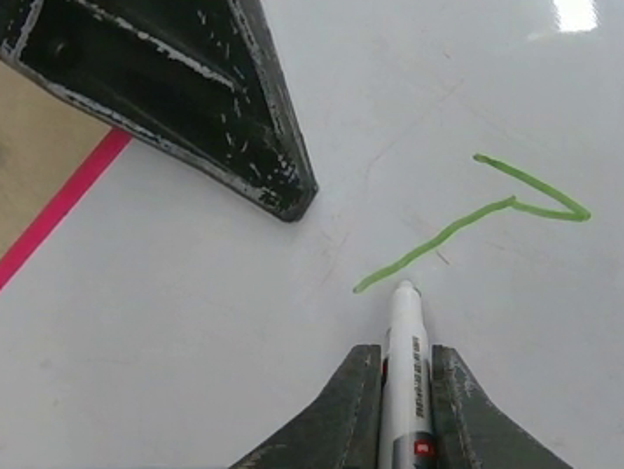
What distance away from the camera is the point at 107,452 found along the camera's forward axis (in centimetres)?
23.0

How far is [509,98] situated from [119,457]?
6.50 inches

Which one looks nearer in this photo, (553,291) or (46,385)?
(553,291)

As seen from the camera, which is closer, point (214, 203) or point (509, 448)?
point (509, 448)

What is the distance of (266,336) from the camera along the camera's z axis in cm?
20.5

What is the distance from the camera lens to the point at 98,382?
0.227 meters

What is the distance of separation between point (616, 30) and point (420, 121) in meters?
0.052

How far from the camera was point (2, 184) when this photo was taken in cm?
35.4

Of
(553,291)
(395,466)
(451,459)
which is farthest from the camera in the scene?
(553,291)

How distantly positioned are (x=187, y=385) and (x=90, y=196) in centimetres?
6.4

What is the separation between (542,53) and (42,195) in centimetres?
26.4

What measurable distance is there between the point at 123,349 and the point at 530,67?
146 millimetres

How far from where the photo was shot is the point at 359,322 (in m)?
0.194

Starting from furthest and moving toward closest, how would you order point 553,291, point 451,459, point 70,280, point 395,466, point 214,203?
point 70,280, point 214,203, point 553,291, point 395,466, point 451,459

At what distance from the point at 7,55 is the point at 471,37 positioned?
114mm

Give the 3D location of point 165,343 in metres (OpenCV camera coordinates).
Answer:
(-0.044, 0.034, 0.216)

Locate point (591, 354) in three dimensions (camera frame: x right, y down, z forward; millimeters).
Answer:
(74, 32, 173)

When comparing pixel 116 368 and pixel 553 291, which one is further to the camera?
pixel 116 368

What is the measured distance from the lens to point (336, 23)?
0.593 ft

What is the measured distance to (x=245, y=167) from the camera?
0.188m

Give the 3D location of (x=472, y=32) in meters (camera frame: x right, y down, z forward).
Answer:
(0.040, -0.050, 0.169)

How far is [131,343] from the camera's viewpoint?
0.220 m

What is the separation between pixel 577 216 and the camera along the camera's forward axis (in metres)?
0.168
